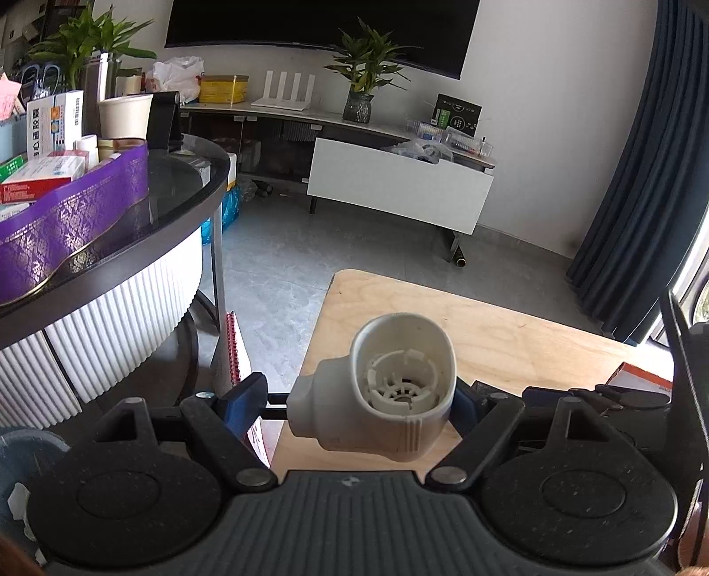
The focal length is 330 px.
pixel x=274, y=232 to pixel x=320, y=131 dist (mm) ... 411
farther from viewpoint pixel x=351, y=238 vs pixel x=320, y=131 ... pixel x=351, y=238
pixel x=274, y=232 z distance from camera (mm) ... 1196
camera depth of pixel x=534, y=78 (mm) ... 1032
estimated depth of pixel x=385, y=246 (mm) ... 1277
point-to-point distance pixel x=315, y=33–pixel x=624, y=286 (mm) ... 1651
pixel x=315, y=33 camera depth (mm) ... 1017
